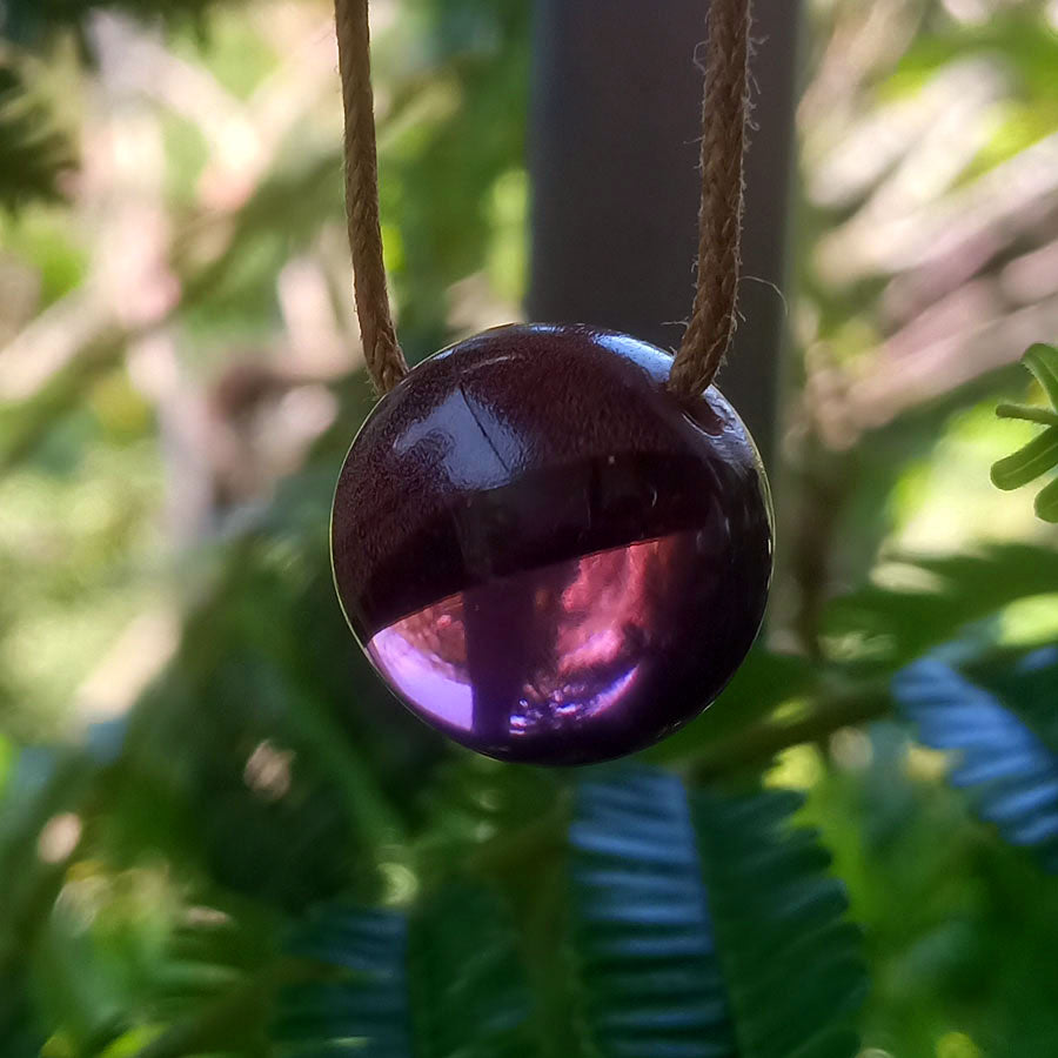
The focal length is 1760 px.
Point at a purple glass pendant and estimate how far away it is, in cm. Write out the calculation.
Pixel: (554, 544)
Endpoints: (370, 414), (734, 671)
Apparent size = √((734 − 370)² + (671 − 414)²) = 446 px
True size ≈ 2.5 cm
Depth = focal length × true size ÷ apparent size = 1760 × 2.5 ÷ 446 = 9.9 cm
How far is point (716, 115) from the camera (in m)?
0.099
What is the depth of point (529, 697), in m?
0.098
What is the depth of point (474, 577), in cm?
9.7
